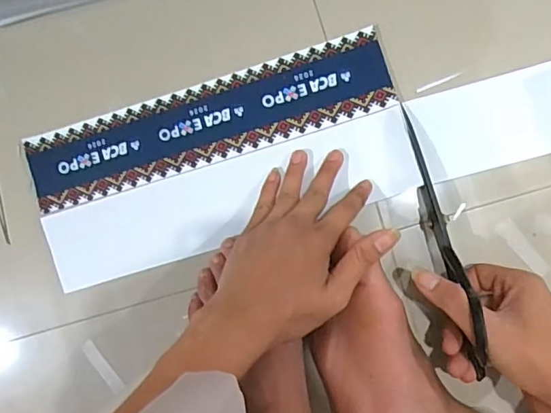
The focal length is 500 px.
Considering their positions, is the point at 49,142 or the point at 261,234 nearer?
the point at 261,234

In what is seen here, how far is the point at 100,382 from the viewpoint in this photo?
17.82 inches

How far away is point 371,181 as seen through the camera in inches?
17.03

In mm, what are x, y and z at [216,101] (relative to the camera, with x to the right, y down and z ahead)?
(-53, -95, 456)

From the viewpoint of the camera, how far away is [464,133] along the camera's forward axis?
42.4cm

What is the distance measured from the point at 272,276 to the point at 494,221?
204mm

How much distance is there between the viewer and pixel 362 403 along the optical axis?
37.9 centimetres

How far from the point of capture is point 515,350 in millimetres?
333

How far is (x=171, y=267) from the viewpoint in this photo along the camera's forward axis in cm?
45.9

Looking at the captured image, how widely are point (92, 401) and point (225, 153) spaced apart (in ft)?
0.842

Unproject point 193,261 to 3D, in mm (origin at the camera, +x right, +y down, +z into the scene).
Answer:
(-77, 51, 470)

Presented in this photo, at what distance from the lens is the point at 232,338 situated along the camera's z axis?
12.91 inches

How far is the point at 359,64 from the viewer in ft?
1.448

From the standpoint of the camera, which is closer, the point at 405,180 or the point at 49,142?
the point at 405,180

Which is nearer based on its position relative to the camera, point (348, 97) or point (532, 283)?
point (532, 283)

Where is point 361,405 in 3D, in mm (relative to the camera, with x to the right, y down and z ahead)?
(65, 150, 379)

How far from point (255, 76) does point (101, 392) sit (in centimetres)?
31.6

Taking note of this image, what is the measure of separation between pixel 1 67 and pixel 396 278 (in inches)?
16.52

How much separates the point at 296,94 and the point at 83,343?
296 millimetres

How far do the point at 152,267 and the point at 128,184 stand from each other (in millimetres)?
79

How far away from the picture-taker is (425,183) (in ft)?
1.345

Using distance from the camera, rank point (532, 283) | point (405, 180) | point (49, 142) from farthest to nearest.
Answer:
point (49, 142), point (405, 180), point (532, 283)

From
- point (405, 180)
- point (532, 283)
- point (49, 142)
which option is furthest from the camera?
point (49, 142)
